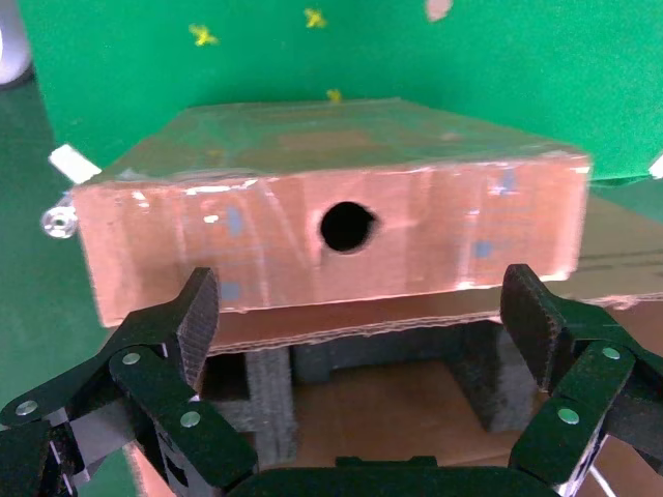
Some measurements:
How far off is point (501, 111) from whoever took this picture (meters)? Answer in JSON.
Answer: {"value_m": 0.380}
Of point (539, 197) and point (522, 331), which one is farther from the camera? Answer in JSON.
Answer: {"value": "point (539, 197)"}
the camera and point (618, 382) less than 0.05 m apart? Answer in JSON.
Answer: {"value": false}
Depth comparison between point (456, 107) and point (493, 225): which is farther? Answer in JSON.
Answer: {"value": "point (456, 107)"}
How much distance separates the camera from point (48, 344) (meters)? Answer in JSON.
Answer: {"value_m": 0.427}
